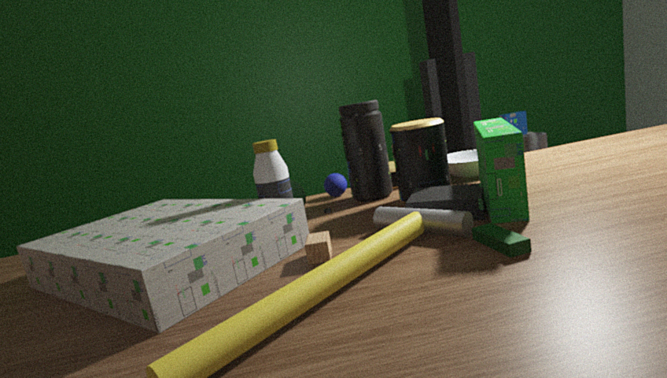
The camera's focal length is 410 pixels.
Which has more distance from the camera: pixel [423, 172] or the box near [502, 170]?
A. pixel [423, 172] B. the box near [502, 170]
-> A
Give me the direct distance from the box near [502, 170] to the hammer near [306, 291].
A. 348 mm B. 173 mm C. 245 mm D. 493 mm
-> C
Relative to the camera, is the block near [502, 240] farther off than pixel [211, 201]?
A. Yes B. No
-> B
